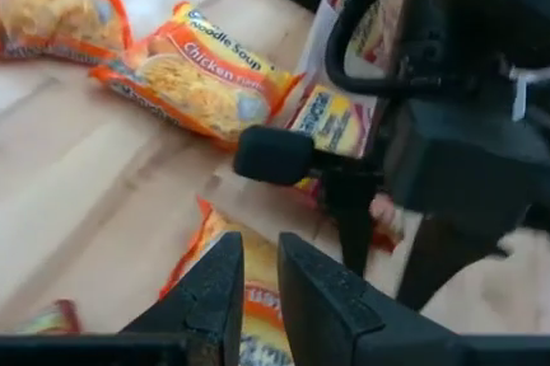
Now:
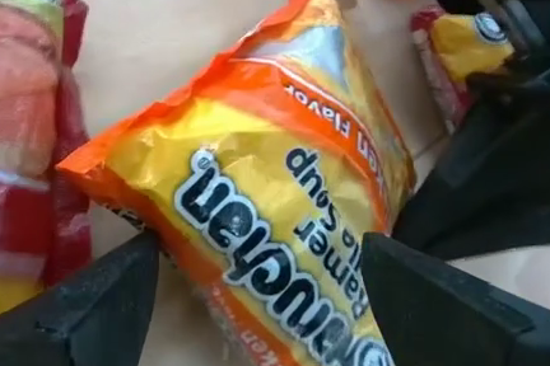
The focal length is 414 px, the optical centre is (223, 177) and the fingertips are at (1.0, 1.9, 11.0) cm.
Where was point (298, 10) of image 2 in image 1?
[199, 235]
